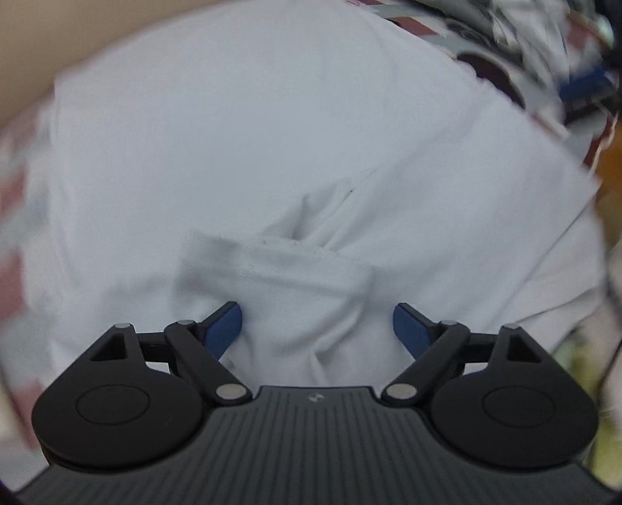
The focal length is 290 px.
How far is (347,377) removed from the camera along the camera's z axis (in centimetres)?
15.9

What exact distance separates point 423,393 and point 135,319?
206 mm

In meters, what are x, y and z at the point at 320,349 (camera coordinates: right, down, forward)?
(0.003, 0.058, 0.162)

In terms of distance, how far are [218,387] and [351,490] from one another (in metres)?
0.043

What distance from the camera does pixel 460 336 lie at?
0.089 meters

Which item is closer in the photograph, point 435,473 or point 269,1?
point 435,473

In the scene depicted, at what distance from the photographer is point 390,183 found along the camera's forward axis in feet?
0.685

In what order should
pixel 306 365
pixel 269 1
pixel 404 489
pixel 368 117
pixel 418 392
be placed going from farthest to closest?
pixel 269 1 → pixel 368 117 → pixel 306 365 → pixel 418 392 → pixel 404 489

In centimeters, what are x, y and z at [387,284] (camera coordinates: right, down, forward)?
(4.4, 2.2, 17.8)

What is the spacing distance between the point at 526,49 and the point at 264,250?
0.499 m

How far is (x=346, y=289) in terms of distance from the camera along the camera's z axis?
0.554ft

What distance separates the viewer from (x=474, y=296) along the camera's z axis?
174 millimetres

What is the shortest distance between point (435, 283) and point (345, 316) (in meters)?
0.064

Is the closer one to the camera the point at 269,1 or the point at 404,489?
the point at 404,489

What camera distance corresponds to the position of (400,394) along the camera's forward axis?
0.062 meters

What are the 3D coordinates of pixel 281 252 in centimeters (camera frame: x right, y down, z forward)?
(-2.1, 0.2, 17.4)

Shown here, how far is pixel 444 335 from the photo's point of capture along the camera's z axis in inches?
3.62

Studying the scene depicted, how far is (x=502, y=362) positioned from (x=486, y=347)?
20 mm

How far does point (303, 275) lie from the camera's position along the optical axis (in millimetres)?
172

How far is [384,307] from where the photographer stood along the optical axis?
0.571ft

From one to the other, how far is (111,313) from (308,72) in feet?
1.029

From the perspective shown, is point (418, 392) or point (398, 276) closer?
point (418, 392)

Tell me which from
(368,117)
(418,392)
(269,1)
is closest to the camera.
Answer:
(418,392)
